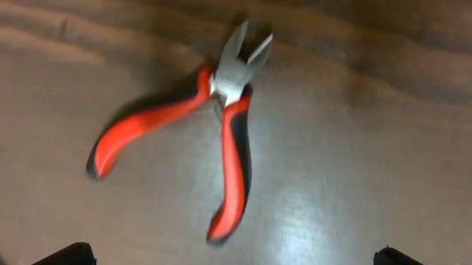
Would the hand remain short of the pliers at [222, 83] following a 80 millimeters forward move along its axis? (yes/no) No.
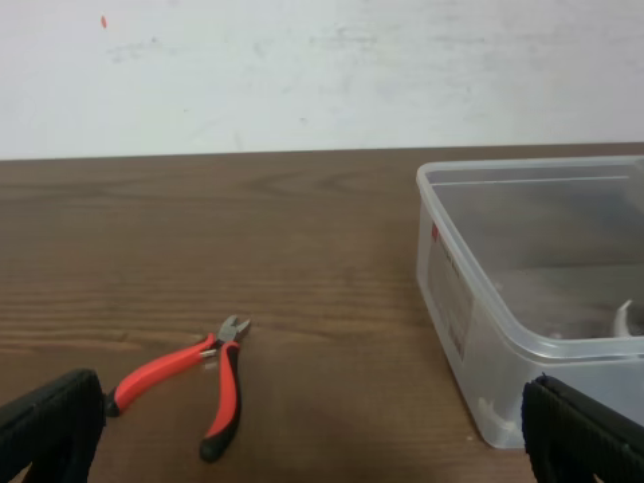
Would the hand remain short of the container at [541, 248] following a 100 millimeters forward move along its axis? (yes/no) Yes.
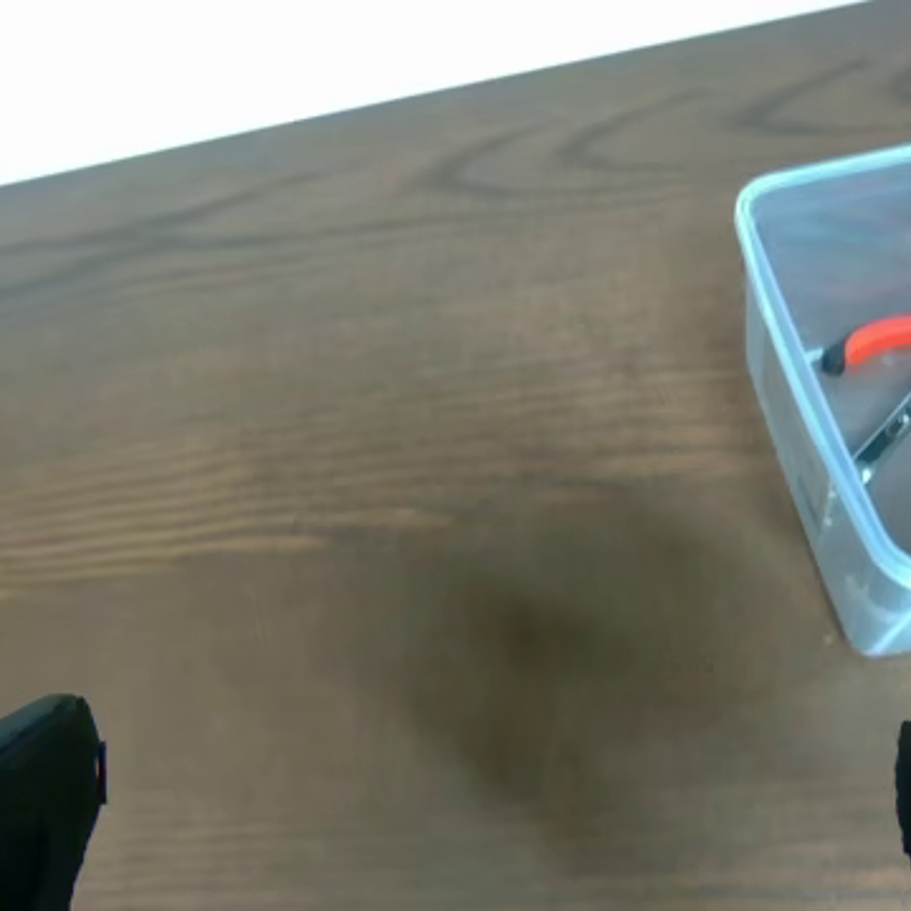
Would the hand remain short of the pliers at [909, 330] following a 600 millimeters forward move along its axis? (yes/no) No.
